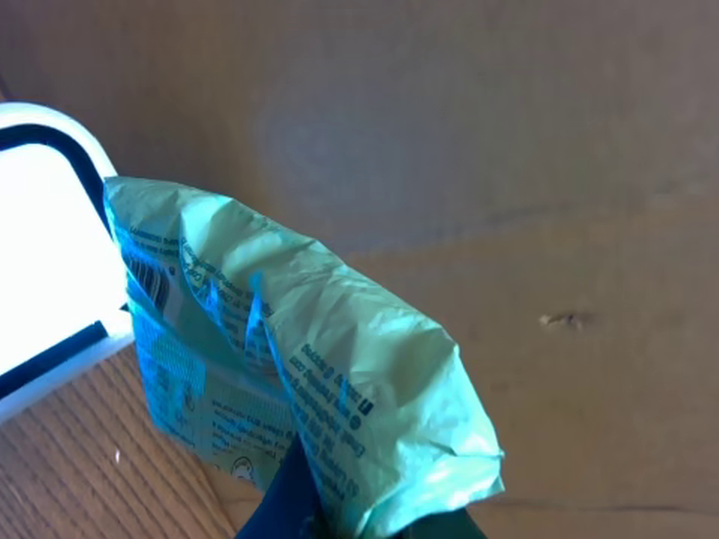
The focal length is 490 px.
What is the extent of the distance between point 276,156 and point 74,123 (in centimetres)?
7.4

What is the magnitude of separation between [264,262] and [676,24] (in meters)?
0.14

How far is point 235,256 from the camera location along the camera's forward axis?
0.10 meters

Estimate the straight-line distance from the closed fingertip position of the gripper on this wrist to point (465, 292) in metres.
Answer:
0.11

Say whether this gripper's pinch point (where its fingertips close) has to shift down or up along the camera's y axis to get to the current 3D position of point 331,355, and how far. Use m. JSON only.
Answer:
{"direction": "up", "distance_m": 0.021}

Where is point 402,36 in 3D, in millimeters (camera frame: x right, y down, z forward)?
(15, -83, 171)

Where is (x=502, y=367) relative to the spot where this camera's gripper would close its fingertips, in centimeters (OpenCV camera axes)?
(5.7, 0.7, 10.9)

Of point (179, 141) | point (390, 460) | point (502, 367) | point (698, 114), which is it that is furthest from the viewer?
point (179, 141)

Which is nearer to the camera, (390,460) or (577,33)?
(390,460)

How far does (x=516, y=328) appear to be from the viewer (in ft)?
0.64

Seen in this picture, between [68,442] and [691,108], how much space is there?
28.8cm

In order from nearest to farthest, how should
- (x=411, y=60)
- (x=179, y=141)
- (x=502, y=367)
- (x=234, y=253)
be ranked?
(x=234, y=253) → (x=411, y=60) → (x=502, y=367) → (x=179, y=141)

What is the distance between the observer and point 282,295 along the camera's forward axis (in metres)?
0.09

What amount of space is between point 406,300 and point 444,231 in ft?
0.12

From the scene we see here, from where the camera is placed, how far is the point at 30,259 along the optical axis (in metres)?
0.16

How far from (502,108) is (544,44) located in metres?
0.02

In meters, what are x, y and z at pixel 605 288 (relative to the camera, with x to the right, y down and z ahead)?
(0.091, 0.007, 0.176)

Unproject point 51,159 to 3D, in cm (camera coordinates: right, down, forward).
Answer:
(-10.1, -3.6, 16.2)

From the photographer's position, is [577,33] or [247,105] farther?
[247,105]

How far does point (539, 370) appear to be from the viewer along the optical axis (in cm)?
19.8

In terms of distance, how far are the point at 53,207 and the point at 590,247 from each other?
0.606 ft

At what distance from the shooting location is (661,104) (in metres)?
0.15

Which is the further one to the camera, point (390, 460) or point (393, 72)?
point (393, 72)

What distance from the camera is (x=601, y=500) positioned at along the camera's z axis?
0.21 m

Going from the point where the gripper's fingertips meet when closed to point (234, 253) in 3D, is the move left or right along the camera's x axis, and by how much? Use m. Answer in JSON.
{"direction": "left", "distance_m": 0.028}

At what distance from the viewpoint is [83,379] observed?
0.24 metres

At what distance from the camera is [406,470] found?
0.06m
